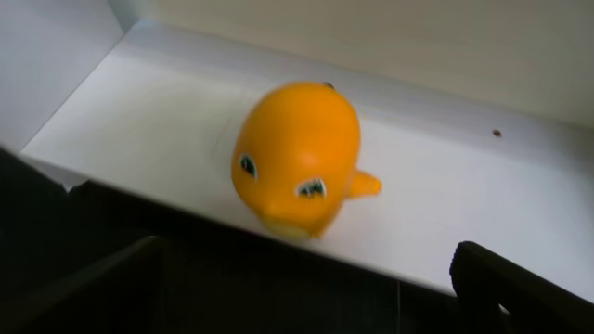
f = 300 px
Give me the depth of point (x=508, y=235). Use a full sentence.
From where the picture was taken, point (x=508, y=235) is about 9.3 inches away.
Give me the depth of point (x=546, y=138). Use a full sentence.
From where the picture was taken, point (x=546, y=138) is about 11.1 inches away.
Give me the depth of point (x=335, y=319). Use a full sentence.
From where the picture was taken, point (x=335, y=319) is about 11.4 inches away.
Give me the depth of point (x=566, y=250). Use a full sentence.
From where the picture was taken, point (x=566, y=250) is about 9.1 inches away.
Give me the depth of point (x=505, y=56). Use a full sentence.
From where the picture was taken, point (x=505, y=56) is about 10.1 inches away.
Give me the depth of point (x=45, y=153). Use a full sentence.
From where the picture was taken, point (x=45, y=153) is about 10.5 inches away.
